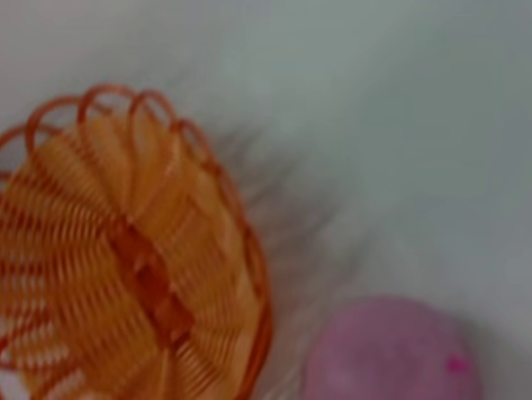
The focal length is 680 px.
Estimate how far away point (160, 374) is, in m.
0.279
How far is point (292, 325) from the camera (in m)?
0.285
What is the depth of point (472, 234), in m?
0.281
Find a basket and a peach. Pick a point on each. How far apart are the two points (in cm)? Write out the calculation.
Basket: at (117, 270), depth ~ 30.7 cm
Peach: at (394, 356), depth ~ 23.1 cm
Gap in the image plane ~ 12.0 cm
Depth gap = 30.7 - 23.1 = 7.6 cm
Total distance = sqrt(gap in the image plane**2 + depth gap**2) = sqrt(12.0**2 + 7.6**2) = 14.2 cm
